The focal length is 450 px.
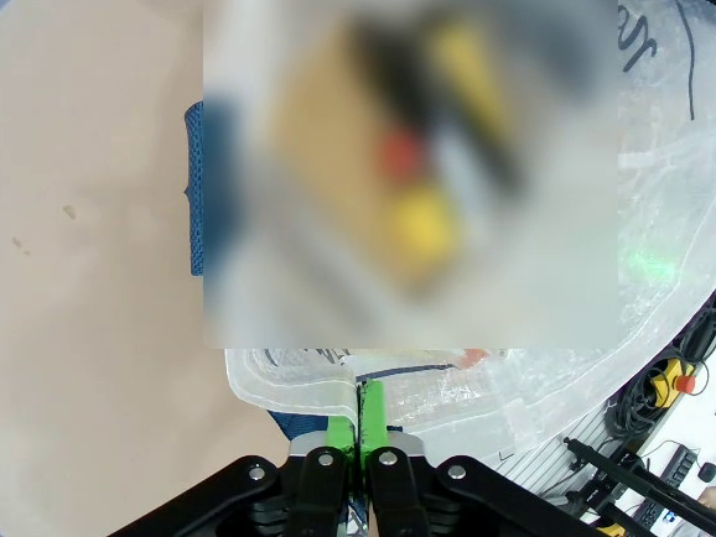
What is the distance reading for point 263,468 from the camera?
0.100 m

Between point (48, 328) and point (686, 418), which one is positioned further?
point (686, 418)

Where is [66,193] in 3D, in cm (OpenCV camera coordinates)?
(-23.9, -6.3, 31.0)

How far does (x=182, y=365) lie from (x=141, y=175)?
16.6 centimetres

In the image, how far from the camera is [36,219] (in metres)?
0.305

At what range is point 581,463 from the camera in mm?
771

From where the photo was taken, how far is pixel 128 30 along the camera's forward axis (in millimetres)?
299

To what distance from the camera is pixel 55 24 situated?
275 millimetres

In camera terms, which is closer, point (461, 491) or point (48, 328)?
point (461, 491)

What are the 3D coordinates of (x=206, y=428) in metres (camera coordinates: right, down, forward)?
(-0.142, 0.147, 0.381)

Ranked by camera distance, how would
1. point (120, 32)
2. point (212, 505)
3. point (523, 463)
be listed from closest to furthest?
point (212, 505)
point (120, 32)
point (523, 463)

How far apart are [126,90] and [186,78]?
5.0 centimetres

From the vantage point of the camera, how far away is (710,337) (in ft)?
2.572

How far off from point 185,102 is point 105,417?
285mm

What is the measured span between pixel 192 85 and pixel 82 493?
398 millimetres

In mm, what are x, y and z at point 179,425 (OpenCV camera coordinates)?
(-166, 142, 372)

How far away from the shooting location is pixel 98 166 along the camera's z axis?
0.315m

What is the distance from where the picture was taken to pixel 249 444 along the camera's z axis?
1.303 feet

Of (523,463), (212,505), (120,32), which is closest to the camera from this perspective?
(212,505)

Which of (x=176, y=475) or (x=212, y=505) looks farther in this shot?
(x=176, y=475)

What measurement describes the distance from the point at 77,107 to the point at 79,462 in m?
0.322

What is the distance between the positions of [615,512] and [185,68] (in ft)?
3.268

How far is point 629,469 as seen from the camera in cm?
69.5
